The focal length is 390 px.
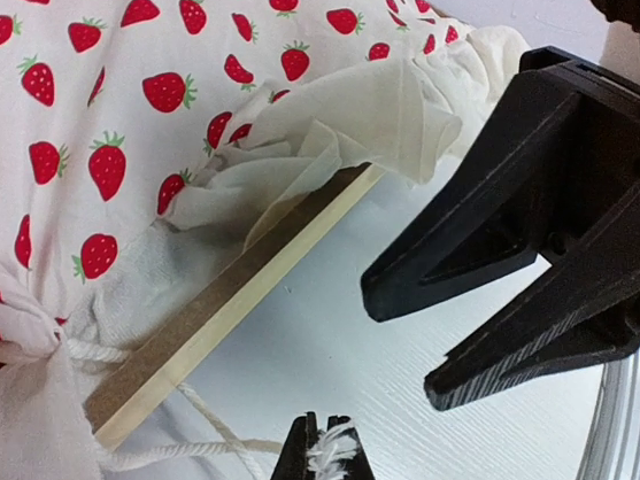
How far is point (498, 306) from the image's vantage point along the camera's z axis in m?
0.303

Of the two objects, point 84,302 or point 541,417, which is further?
point 541,417

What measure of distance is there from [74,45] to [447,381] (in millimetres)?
168

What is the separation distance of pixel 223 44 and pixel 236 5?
0.030 m

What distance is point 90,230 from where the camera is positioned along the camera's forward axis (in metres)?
0.115

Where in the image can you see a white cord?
(331, 455)

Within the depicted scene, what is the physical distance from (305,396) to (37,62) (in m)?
0.215

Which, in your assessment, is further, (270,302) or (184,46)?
(270,302)

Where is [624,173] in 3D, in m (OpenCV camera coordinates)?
(0.083, -0.018, 0.083)

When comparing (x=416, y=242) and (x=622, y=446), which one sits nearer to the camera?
(x=416, y=242)

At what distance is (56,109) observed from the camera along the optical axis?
0.388 feet

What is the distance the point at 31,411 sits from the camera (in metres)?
0.079

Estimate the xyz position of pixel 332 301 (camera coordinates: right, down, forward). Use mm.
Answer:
(8, 41, 257)

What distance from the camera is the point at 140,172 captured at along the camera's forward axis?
5.16 inches

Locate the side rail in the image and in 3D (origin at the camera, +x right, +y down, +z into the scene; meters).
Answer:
[234, 309], at (-0.031, 0.025, 0.137)

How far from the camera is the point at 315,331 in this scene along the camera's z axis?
0.795ft

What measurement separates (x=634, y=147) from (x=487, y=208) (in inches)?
1.80

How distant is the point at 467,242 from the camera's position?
11.1cm

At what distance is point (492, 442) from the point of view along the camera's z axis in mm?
235
